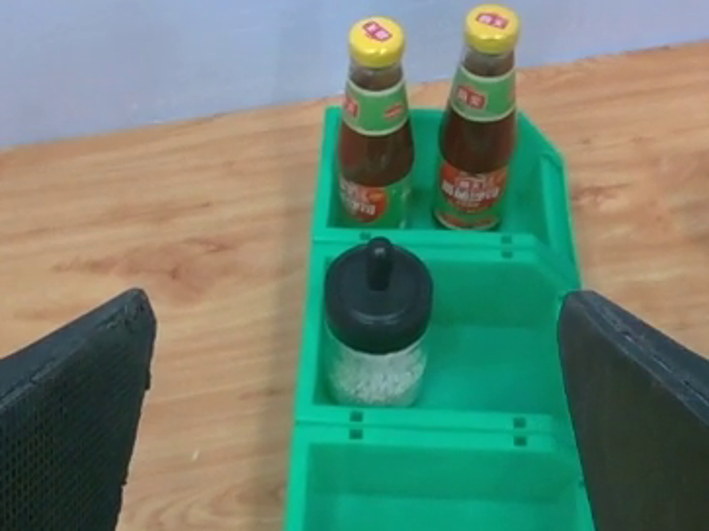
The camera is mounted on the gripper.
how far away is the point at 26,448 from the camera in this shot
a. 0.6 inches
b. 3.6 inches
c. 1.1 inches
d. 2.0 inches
b. 3.6 inches
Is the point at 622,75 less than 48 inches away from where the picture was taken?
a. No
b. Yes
b. Yes
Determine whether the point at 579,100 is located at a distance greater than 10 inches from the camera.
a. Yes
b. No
a. Yes
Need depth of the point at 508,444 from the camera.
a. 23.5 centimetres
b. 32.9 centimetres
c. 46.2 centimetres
c. 46.2 centimetres
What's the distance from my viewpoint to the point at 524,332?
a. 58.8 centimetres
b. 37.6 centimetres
a. 58.8 centimetres
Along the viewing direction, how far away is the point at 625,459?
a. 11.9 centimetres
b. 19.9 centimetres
a. 11.9 centimetres
